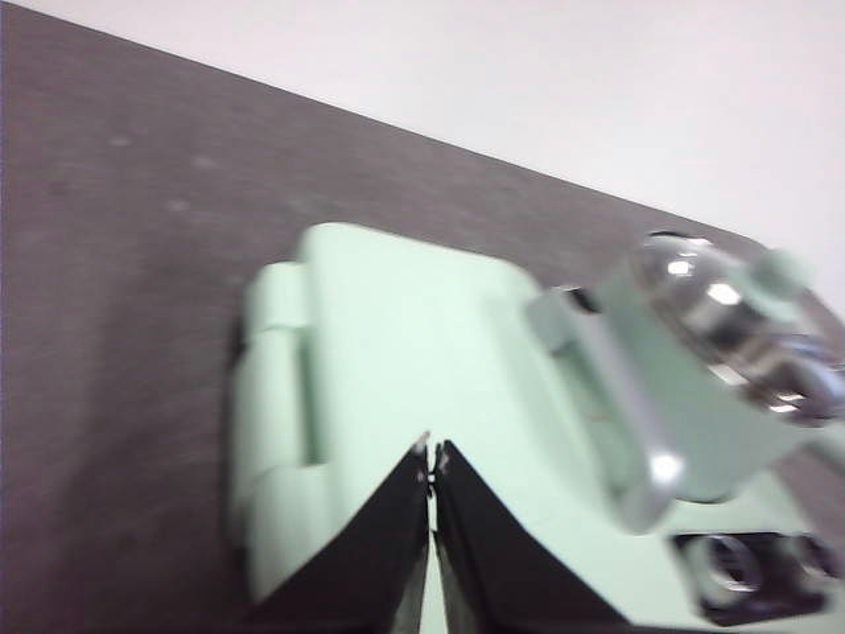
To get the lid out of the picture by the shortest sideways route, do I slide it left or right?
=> right
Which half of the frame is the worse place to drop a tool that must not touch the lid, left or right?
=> right
